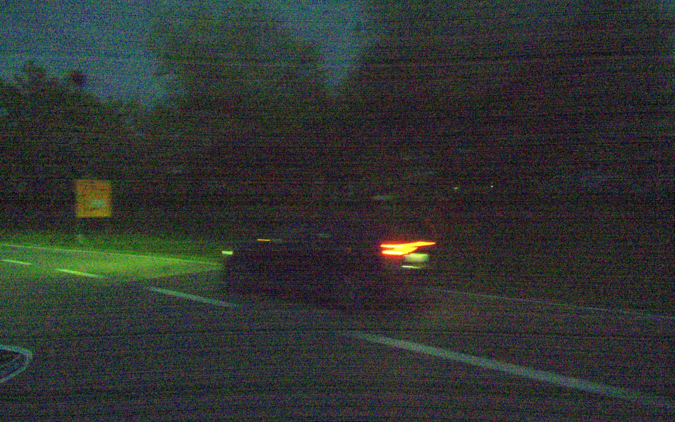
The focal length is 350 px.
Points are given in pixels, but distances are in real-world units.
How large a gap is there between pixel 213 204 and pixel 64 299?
13.9m

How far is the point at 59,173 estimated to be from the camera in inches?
1366

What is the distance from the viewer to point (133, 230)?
24.5m

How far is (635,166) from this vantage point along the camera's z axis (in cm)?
1004

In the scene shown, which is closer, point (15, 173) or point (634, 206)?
point (634, 206)

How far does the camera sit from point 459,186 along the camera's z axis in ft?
46.7

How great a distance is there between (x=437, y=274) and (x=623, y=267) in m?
6.38

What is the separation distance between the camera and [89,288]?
27.0 feet

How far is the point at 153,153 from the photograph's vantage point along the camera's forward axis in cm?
2782

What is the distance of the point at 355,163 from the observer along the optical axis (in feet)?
50.0

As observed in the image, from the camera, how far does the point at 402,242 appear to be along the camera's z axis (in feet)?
18.2

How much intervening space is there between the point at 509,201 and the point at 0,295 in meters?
14.8

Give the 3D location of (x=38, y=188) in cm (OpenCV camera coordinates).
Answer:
(-3244, -299, 3732)

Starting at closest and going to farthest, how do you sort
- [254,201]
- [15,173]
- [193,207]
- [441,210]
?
[441,210] → [254,201] → [193,207] → [15,173]

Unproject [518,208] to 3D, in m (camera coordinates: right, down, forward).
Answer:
(6.14, -0.29, 11.77)

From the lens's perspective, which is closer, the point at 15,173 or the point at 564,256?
the point at 564,256

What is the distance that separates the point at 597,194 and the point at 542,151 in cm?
220

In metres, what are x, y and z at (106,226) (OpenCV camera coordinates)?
(-17.53, 0.65, 26.16)

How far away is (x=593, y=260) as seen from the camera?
29.8 ft

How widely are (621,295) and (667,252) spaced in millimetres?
2518

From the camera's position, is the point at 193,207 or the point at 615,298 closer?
the point at 615,298

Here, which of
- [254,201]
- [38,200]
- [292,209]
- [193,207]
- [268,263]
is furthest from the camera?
[38,200]

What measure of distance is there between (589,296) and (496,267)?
2541 millimetres
